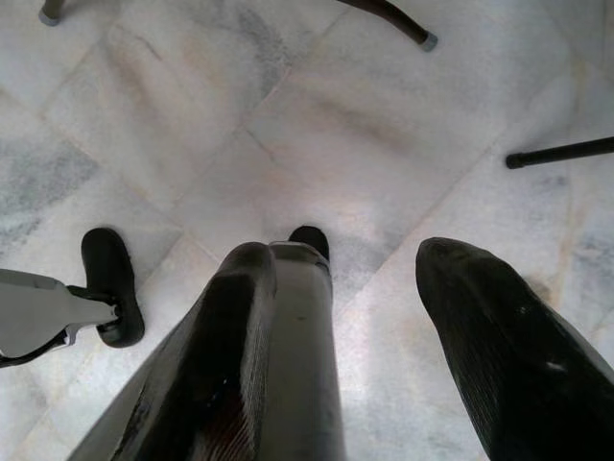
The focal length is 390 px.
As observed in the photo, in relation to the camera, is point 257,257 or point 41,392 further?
point 41,392

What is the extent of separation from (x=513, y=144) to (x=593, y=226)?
190 millimetres

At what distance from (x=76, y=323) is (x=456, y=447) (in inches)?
23.94

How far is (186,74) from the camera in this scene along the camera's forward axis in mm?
636

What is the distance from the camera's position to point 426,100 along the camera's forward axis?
63.1cm

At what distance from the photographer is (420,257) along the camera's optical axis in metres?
0.103

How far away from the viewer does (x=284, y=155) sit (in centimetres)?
63.2

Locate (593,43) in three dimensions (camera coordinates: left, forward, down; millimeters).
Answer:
(-469, 632, -297)

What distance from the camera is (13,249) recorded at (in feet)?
2.106

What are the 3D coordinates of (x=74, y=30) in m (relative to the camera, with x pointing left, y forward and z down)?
(0.385, 0.641, -0.324)

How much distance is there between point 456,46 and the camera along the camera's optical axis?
2.067 ft

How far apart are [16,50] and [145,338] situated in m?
0.523

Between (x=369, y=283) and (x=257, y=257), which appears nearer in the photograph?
(x=257, y=257)

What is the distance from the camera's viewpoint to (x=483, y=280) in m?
0.072

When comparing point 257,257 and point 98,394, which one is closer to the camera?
point 257,257

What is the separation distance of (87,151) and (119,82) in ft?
0.413

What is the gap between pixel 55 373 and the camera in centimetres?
64.1

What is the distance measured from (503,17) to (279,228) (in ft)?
1.648

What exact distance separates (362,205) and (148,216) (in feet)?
1.150

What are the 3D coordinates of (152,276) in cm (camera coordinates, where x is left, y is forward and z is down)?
(25.3, 63.5, 8.3)

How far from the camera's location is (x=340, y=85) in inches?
24.85
